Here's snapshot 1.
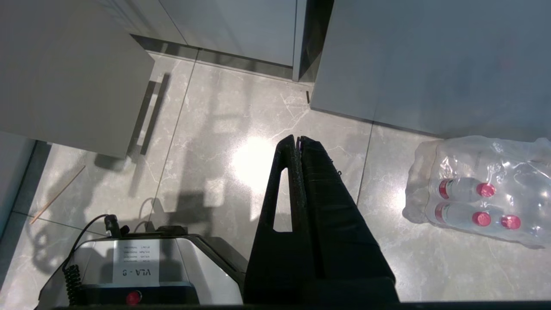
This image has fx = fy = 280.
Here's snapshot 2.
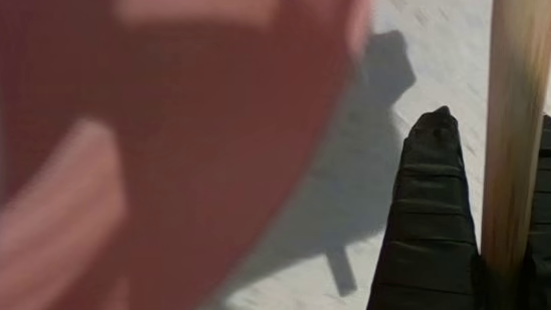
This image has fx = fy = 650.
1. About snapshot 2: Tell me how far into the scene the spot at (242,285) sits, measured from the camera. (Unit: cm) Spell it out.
sixteen centimetres
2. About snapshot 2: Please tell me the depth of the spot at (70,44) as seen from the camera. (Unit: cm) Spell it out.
fourteen centimetres
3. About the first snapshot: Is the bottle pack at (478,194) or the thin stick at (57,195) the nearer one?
the bottle pack
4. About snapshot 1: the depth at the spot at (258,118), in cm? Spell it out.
eighty-seven centimetres
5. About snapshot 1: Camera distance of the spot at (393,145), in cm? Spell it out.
eighty-four centimetres
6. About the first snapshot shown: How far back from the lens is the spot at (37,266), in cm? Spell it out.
eighty-six centimetres
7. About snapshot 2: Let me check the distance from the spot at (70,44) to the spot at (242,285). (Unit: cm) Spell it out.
seven centimetres
